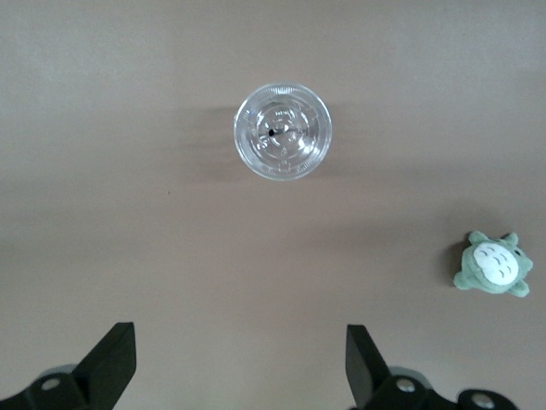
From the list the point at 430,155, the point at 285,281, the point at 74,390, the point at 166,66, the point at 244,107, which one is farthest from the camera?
the point at 285,281

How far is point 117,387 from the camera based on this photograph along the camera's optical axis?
130 millimetres

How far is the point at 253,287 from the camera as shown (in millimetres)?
567

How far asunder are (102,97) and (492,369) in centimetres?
77.4

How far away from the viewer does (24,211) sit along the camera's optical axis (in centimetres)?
51.4

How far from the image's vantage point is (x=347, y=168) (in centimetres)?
52.1

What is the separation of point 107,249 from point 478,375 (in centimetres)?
66.6

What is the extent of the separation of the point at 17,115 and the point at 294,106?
15.26 inches

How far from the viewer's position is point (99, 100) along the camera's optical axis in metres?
0.48

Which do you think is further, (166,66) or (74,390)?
(166,66)

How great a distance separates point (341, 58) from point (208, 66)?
17.8 cm

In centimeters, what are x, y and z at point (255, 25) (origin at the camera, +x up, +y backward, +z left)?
(23.3, -46.1, 2.3)

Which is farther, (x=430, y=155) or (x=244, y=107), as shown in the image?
(x=430, y=155)

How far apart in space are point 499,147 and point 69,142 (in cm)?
61.3

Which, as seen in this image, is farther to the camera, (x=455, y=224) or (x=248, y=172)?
(x=455, y=224)

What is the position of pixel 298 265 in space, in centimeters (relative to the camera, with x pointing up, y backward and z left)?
(-9.5, -56.1, -3.9)

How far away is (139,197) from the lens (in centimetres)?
51.7

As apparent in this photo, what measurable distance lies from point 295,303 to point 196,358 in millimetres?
192

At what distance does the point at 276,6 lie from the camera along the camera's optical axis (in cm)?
45.6

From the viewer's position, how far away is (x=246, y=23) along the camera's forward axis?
0.46m

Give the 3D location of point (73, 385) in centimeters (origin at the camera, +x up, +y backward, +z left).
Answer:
(-5.5, -10.9, 6.1)

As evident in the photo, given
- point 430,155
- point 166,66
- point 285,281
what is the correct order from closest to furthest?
1. point 166,66
2. point 430,155
3. point 285,281

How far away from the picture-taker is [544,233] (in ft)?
1.85
